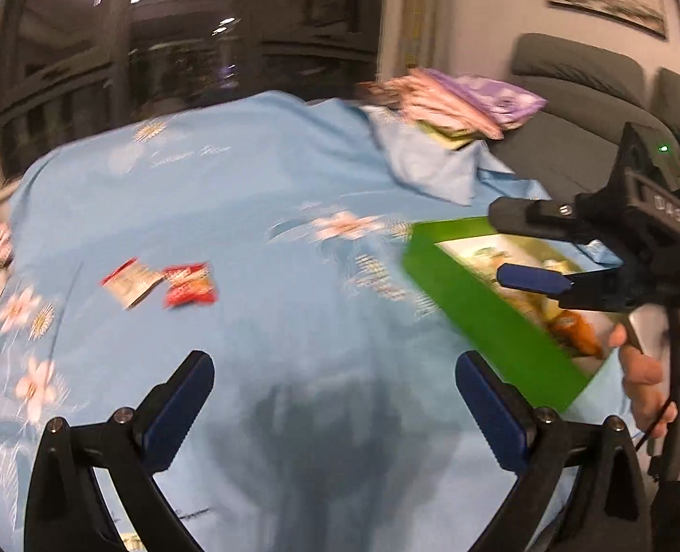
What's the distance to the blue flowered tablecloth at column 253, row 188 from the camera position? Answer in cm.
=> About 55.3 centimeters from the camera.
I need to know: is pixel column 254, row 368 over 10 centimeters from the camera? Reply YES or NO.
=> YES
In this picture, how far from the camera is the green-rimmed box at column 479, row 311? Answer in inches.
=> Somewhere near 10.2 inches.
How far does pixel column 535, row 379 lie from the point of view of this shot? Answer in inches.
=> I'd say 7.9 inches.
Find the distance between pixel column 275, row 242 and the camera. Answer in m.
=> About 0.428 meters.
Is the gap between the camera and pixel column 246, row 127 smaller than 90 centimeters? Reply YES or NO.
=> YES
